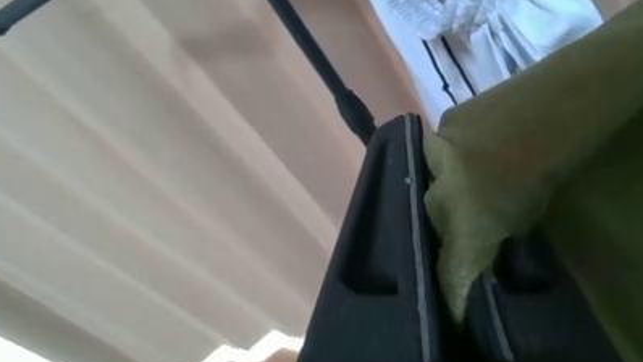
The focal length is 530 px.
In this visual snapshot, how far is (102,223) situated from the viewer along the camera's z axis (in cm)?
118.0

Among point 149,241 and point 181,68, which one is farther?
point 149,241

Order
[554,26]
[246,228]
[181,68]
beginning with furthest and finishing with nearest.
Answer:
[246,228] > [181,68] > [554,26]

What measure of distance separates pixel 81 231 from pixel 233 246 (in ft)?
1.04

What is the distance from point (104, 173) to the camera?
1.07m

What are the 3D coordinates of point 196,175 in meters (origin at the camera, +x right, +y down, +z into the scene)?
(-0.238, -0.013, 1.063)

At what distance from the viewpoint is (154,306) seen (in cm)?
140.5

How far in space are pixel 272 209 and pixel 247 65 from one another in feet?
1.16

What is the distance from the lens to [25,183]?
1.10 m

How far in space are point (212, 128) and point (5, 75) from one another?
0.33 meters

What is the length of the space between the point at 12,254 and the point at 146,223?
333mm

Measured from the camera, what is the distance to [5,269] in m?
1.31

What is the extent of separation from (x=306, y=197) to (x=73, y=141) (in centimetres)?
43.7

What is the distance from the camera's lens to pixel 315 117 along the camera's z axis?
942 mm

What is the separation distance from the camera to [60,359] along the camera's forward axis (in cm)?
160.1

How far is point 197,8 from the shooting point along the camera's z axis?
2.653 ft

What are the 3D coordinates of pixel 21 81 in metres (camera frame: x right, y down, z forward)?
(-0.489, -0.166, 0.930)

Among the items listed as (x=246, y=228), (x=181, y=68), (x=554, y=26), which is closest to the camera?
(x=554, y=26)

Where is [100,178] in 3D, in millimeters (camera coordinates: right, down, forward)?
(-421, -7, 1083)

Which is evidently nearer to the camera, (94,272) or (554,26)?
(554,26)

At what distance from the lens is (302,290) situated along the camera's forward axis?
4.378ft

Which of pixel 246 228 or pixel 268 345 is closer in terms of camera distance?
pixel 246 228

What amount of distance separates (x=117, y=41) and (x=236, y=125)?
0.23 m
